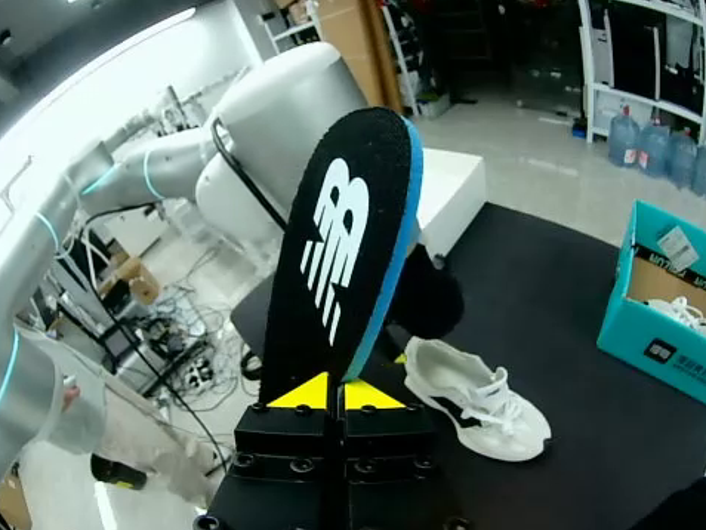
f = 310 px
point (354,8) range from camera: 2.50 meters
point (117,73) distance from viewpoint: 2.80 meters
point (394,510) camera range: 0.06 meters
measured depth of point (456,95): 3.49 meters
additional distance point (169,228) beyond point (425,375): 3.05 meters
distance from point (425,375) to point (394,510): 0.46 meters
